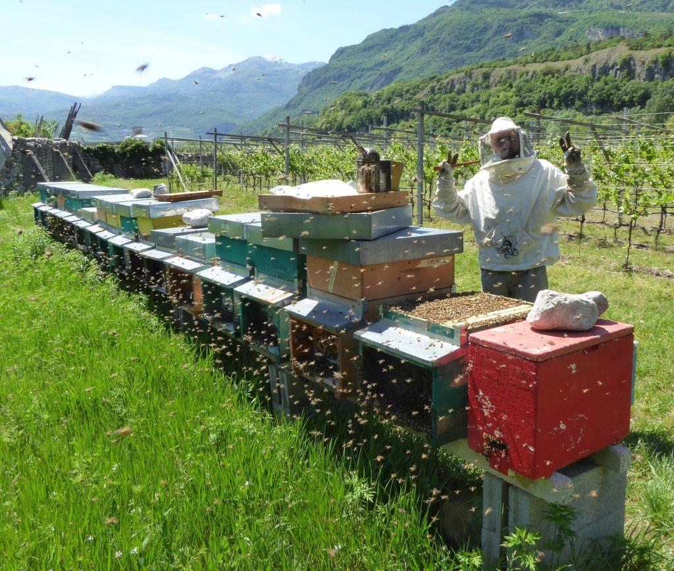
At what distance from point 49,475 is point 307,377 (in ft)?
4.88

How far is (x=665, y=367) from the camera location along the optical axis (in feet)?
15.6

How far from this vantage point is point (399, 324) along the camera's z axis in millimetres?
2775

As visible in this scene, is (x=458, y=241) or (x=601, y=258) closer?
(x=458, y=241)

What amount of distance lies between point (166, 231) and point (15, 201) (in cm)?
1657

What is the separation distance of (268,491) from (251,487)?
0.33 ft

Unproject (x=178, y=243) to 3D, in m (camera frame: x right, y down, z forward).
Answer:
(-1.51, -0.40, 5.36)

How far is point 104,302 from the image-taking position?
21.3ft

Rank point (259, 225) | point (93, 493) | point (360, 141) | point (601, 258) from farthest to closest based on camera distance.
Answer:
point (360, 141) → point (601, 258) → point (259, 225) → point (93, 493)

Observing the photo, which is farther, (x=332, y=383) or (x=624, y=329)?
(x=332, y=383)

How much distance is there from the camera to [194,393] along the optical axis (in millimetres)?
4016

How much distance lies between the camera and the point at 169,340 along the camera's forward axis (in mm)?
5129

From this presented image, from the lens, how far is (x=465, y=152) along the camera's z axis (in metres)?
17.1

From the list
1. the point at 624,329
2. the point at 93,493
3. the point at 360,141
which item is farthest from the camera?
the point at 360,141

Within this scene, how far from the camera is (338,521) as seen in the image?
8.43ft

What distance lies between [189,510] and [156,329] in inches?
128

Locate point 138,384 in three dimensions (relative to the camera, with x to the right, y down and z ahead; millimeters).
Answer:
(-1459, 728, 4137)

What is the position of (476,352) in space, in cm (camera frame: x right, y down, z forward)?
(56, 27, 227)

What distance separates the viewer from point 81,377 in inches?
168

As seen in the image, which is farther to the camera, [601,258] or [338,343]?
[601,258]

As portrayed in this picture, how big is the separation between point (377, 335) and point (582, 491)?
111 centimetres

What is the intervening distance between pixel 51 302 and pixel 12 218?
10.8 m

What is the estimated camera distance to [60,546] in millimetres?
2385
